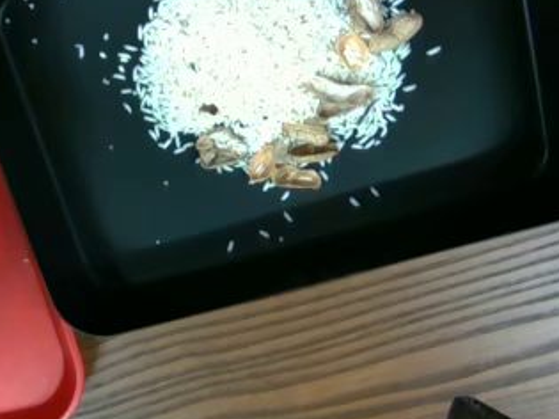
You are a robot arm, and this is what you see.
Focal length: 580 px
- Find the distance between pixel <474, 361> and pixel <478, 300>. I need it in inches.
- It comes to 1.4 inches.
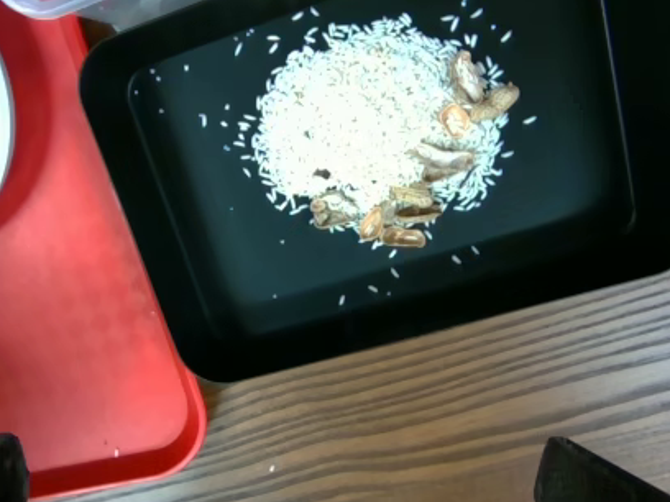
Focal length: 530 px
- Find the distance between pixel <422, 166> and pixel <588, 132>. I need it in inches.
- It comes to 3.4 inches.
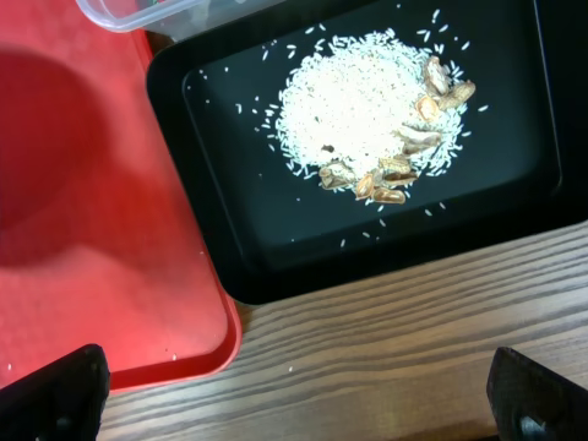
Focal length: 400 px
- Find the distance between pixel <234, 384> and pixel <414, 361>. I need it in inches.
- It comes to 6.3 inches.
